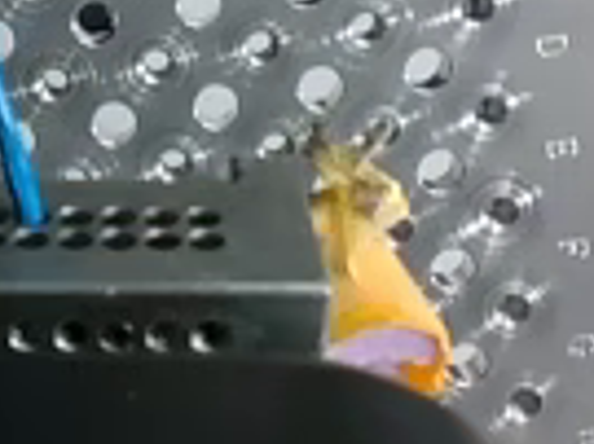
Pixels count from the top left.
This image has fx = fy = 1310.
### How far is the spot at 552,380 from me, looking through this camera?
Approximately 28.0 cm.

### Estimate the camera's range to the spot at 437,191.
About 26.5 cm from the camera.

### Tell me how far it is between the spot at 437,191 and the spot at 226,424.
Looks like 18.6 cm.

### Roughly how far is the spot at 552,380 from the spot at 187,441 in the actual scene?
The distance is about 20.7 cm.

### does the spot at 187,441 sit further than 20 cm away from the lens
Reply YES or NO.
NO

